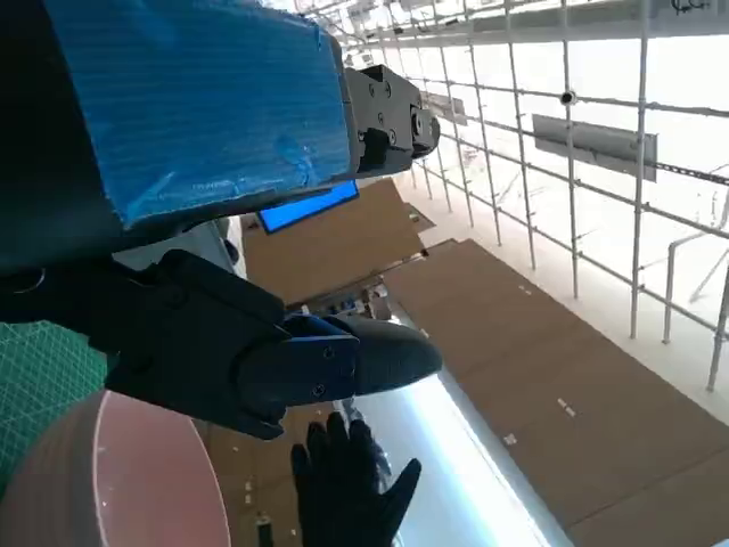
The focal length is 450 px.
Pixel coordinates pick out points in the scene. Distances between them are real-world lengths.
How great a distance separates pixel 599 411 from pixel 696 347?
1074mm

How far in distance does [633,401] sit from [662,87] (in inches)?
69.34

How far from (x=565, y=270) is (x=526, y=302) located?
89.9cm

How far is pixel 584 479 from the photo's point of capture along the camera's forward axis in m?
1.980

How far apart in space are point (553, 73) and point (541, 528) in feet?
9.800

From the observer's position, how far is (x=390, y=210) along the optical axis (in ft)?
12.976

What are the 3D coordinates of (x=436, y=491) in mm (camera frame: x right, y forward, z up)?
(386, 2328, -1129)

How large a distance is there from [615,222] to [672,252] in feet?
1.630

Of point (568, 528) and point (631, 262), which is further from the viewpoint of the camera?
point (631, 262)

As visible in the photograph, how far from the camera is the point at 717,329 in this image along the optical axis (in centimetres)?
262.6

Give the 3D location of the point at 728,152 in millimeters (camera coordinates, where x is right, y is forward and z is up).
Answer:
(1912, 2315, 649)

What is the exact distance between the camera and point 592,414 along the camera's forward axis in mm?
2233

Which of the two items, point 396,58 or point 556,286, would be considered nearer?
point 556,286

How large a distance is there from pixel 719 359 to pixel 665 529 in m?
1.331

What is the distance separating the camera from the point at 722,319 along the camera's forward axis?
2.596m

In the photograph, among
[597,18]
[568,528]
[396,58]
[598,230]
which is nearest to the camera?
[568,528]

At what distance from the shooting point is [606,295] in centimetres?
335.1

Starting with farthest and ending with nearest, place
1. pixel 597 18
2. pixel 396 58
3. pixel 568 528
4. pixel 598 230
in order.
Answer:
1. pixel 396 58
2. pixel 598 230
3. pixel 597 18
4. pixel 568 528

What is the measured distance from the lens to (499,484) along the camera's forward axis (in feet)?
7.317

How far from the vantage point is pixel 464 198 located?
4979mm

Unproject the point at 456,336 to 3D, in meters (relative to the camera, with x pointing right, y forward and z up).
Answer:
(0.609, 2.926, -0.397)

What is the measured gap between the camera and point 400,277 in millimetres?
3567

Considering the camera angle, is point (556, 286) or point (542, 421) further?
point (556, 286)
